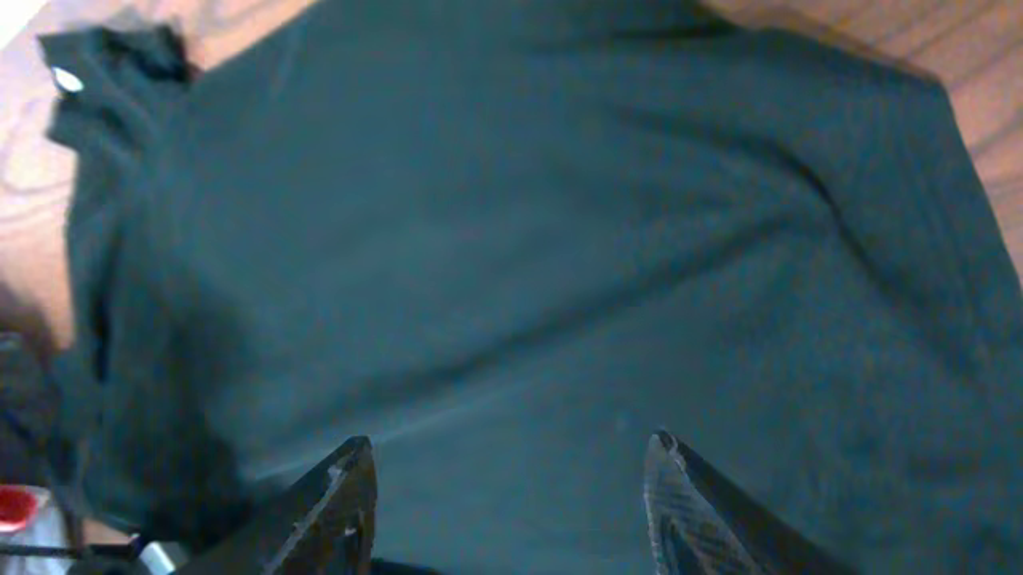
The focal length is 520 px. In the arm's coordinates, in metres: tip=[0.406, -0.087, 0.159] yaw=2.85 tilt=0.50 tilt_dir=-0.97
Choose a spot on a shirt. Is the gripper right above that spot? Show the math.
Shirt: at (528, 240)
Where the gripper would land: (647, 318)
Offset right in the image ≈ -0.062 m
Offset up in the image ≈ 0.036 m
Image right, in the arm's axes = (cos(yaw), sin(yaw)) = (cos(2.85), sin(2.85)) = (-0.958, 0.287)
Image up, in the arm's axes = (-sin(yaw), cos(yaw)) = (-0.287, -0.958)
Move = offset right * image right + offset up * image up = -0.062 * (-0.958, 0.287) + 0.036 * (-0.287, -0.958) = (0.049, -0.052) m
New position = tip + move = (0.406, -0.087) + (0.049, -0.052) = (0.455, -0.139) m
Distance to move = sqrt(0.049^2 + (-0.052)^2) = 0.071 m
Lined up (within 0.02 m)? 0.071 >= 0.02, so no
